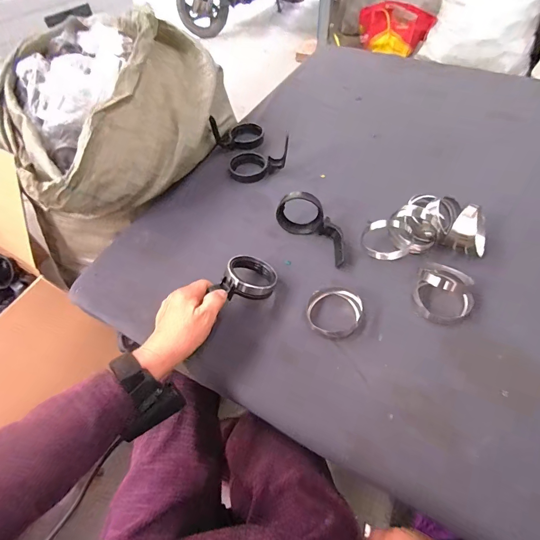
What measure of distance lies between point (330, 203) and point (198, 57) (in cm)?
37.4

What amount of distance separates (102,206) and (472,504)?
0.590 metres

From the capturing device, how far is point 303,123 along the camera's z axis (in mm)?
720

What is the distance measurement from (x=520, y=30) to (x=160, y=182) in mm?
1989

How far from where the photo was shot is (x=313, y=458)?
1.274 feet

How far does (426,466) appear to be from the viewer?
1.090 feet

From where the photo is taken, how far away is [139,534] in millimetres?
390

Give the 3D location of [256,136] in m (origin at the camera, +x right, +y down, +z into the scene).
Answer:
(-0.026, -0.270, 0.661)

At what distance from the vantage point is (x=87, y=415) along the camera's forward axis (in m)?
0.286

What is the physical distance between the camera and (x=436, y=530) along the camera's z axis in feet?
1.821

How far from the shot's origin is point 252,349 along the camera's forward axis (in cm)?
41.3

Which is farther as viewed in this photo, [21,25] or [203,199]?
[21,25]

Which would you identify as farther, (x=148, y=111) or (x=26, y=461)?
(x=148, y=111)

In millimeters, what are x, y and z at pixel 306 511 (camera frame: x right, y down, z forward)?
(41, 275, 372)

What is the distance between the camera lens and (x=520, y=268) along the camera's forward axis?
1.566 feet

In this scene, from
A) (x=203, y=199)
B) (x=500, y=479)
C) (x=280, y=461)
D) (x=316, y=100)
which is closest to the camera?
(x=500, y=479)

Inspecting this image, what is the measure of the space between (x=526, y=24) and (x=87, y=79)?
199.3 centimetres

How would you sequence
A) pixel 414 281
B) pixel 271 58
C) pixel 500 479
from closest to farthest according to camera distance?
pixel 500 479 → pixel 414 281 → pixel 271 58

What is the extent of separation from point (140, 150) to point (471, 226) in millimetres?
489

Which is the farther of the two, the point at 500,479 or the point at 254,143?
the point at 254,143

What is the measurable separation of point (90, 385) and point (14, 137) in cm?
49.3

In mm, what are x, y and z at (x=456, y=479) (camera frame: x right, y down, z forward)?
(186, 209, 326)

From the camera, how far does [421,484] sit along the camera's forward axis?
1.067 ft
